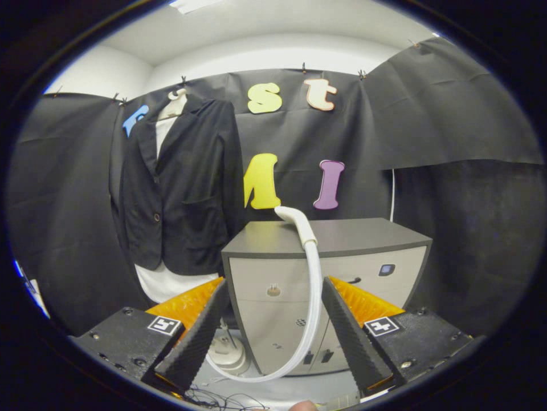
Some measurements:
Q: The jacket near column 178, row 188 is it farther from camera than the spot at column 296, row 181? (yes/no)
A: No.
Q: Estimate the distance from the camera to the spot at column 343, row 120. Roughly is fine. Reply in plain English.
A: The spot at column 343, row 120 sits 96 centimetres from the camera.
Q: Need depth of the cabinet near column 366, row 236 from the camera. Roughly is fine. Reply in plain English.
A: The cabinet near column 366, row 236 sits 47 centimetres from the camera.
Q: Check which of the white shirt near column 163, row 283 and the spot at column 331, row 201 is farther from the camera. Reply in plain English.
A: Depth comparison of the white shirt near column 163, row 283 and the spot at column 331, row 201: the farther is the spot at column 331, row 201.
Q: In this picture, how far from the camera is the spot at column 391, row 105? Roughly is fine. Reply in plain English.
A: The picture puts the spot at column 391, row 105 at a depth of 72 centimetres.
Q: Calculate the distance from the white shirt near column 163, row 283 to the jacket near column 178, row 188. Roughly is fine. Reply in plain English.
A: The distance of the white shirt near column 163, row 283 from the jacket near column 178, row 188 is about 36 centimetres.
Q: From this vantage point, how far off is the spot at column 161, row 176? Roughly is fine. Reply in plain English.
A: The distance between the lens and the spot at column 161, row 176 is 48 centimetres.
